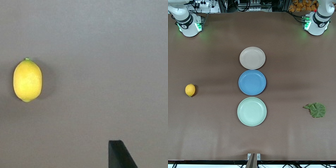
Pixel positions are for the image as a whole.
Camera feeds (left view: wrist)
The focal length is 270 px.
What's the camera's distance to the yellow lemon @ x=27, y=80 in cm? Return JSON.

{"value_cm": 55.5}

How long is the yellow lemon @ x=27, y=80 from one end to the other in cm? Return JSON.

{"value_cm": 9.2}

How wide should I open the fingers to get around the yellow lemon @ x=27, y=80 in cm? Return JSON.

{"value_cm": 6.2}

